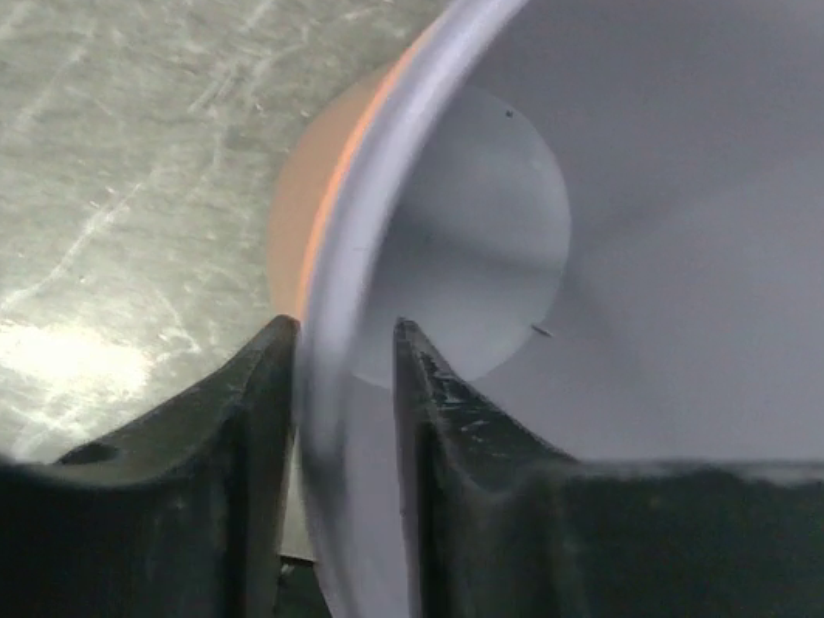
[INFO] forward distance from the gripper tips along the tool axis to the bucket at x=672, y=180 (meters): 0.13
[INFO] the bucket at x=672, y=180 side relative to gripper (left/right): right
